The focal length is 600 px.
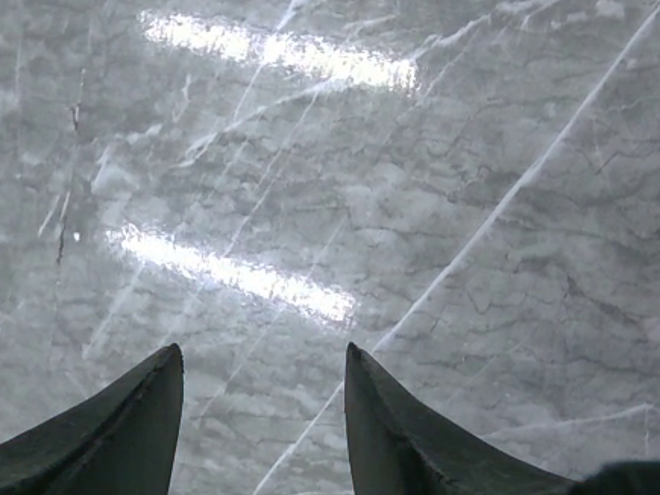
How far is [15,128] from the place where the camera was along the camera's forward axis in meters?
0.275

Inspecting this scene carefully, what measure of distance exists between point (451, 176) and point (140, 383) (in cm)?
14.6

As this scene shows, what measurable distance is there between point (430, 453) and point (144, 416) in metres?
0.054

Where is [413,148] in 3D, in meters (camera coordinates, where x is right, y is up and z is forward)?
(0.030, 0.036, 0.224)

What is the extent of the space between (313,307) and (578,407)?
0.347ft

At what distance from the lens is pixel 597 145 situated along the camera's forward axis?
208mm

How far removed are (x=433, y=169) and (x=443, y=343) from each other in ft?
0.217

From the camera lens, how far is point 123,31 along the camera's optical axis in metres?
0.251

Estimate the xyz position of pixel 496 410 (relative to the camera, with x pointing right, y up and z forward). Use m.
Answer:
(0.063, -0.062, 0.229)

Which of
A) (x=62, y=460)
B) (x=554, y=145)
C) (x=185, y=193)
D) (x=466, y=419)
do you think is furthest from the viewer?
(x=185, y=193)

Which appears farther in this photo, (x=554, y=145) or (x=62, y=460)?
(x=554, y=145)

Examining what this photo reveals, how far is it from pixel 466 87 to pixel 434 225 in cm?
5.0

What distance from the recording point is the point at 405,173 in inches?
8.93

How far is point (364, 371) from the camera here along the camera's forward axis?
4.84 inches

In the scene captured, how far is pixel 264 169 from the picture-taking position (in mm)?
242

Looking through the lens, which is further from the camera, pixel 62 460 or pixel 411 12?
pixel 411 12

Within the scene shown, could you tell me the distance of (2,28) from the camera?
0.269m

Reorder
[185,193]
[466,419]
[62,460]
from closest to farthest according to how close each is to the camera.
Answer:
[62,460], [466,419], [185,193]

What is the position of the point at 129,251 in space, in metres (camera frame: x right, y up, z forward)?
(-0.091, -0.002, 0.266)

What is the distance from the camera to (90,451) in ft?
0.260

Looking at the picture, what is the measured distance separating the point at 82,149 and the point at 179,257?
0.221ft

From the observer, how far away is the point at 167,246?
10.24 inches
